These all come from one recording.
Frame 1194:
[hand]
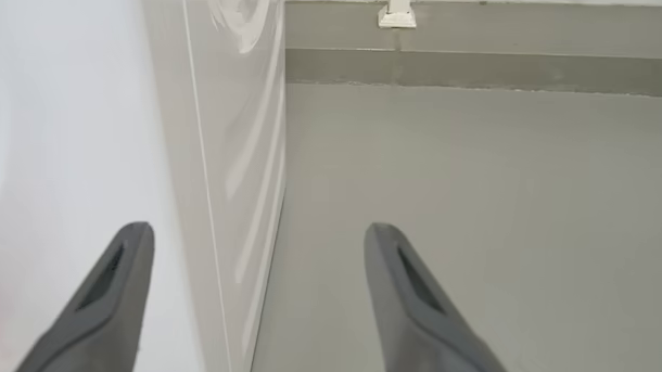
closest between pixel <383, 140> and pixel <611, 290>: pixel <611, 290>
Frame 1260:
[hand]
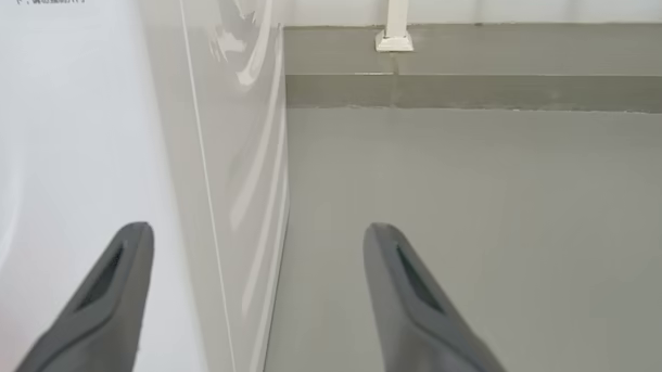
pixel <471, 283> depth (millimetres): 668
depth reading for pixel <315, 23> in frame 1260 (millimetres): 1074
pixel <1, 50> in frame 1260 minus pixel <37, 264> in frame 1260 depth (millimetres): -73
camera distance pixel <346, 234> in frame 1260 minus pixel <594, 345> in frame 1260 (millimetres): 117
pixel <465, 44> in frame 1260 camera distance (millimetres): 1055
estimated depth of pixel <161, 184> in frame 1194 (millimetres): 229
